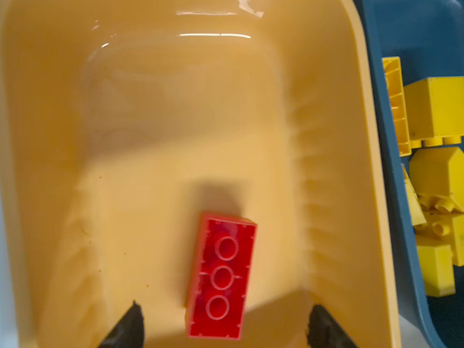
Operator: Reading the picture like a line of English text, which of the red lego seen at (225, 238) or the yellow brick seen at (433, 251) would you reach last?
Robot: the yellow brick
Operator: If someone said the red lego seen at (225, 238) is to the right of the yellow brick seen at (433, 251) in this photo, would they be wrong?
Robot: yes
